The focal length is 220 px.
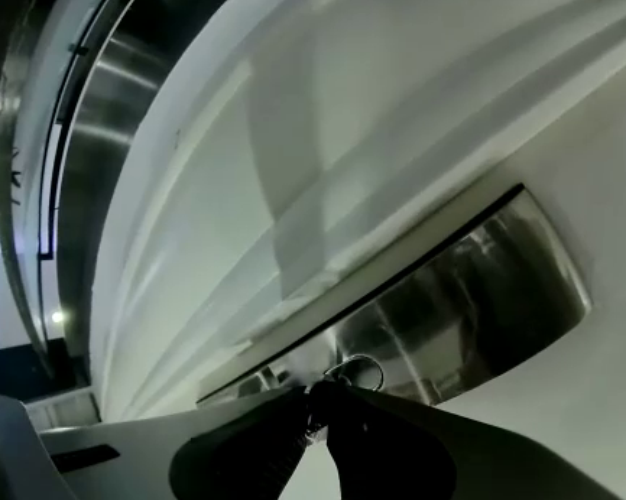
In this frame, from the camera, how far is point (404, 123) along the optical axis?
3.19 inches

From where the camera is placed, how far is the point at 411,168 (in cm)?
8.1

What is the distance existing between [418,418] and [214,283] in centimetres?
12.5

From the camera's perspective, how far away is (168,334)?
154 millimetres

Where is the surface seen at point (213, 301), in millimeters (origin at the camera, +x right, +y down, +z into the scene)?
(-63, 31, 128)

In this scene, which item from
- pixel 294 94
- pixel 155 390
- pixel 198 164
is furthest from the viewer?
pixel 155 390

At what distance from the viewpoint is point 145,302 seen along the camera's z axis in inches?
6.28

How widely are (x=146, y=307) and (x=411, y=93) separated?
0.761ft

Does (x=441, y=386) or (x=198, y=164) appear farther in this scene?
(x=198, y=164)

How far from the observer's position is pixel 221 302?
12.5 cm

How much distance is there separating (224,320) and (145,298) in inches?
3.79

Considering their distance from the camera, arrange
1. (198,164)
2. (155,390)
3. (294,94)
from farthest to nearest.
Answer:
(155,390), (198,164), (294,94)

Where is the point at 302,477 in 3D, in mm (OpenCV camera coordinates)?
(-9, 199, 131)

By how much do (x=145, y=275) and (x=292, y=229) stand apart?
14.2cm

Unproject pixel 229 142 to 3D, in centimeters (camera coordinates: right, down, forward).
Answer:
(-4.9, -6.4, 12.0)

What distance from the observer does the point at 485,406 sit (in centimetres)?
8.2

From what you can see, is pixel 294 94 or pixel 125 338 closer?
pixel 294 94

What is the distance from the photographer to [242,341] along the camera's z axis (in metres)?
0.13

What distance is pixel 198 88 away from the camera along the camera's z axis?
0.14 metres

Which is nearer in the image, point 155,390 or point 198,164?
point 198,164

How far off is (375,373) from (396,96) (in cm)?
14.0

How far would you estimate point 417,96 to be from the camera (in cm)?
7.7
